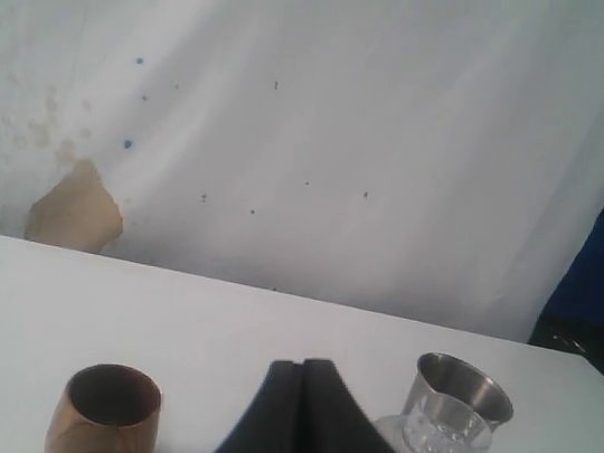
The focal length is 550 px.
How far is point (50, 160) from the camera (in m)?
0.697
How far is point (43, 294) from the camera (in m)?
0.599
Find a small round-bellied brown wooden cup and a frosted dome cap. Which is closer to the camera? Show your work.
Small round-bellied brown wooden cup: at (102, 431), depth ≈ 36.4 cm
Frosted dome cap: at (444, 440), depth ≈ 45.5 cm
Depths: 36.4 < 45.5
Answer: small round-bellied brown wooden cup
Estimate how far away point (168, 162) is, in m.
0.725
